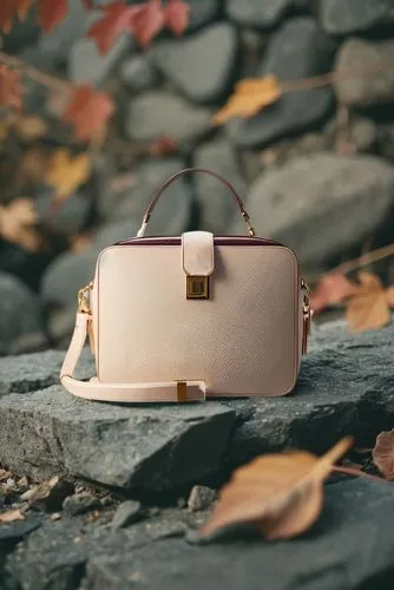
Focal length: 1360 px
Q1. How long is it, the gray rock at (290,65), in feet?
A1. 0.7 ft

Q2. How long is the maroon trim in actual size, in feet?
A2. 0.5 ft

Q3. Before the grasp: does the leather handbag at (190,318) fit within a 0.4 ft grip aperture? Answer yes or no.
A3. no

